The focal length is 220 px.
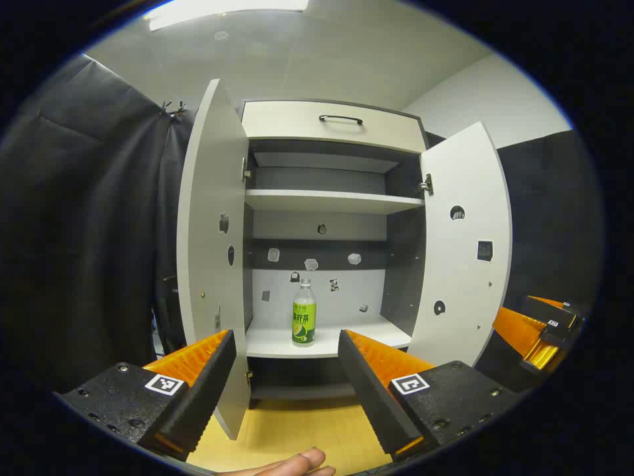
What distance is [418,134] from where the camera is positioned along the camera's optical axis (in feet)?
1.62

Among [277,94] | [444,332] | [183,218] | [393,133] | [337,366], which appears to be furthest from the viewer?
[277,94]

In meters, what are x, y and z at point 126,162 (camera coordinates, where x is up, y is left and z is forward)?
(0.303, 0.628, 0.449)

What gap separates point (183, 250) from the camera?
0.18m

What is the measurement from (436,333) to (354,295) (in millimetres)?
378

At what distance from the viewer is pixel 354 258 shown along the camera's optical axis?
2.438 feet

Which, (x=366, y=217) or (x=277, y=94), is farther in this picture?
(x=277, y=94)

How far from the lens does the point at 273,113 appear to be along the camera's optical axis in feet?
1.48

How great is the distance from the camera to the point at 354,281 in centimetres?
74.3

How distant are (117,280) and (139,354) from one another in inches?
13.20

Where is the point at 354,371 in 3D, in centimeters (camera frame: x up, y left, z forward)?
(-9.2, -2.7, 10.4)

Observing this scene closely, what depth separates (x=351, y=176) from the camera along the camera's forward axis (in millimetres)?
747

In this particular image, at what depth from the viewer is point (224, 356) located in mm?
111

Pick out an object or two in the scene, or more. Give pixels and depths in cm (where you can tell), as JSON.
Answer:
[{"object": "wooden tabletop", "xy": [288, 430]}, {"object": "cabinet", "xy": [331, 125], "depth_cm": 46.9}]

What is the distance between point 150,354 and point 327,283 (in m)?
0.78

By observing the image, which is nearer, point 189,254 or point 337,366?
point 189,254

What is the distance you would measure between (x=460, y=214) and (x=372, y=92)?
200.3cm

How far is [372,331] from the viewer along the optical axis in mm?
607
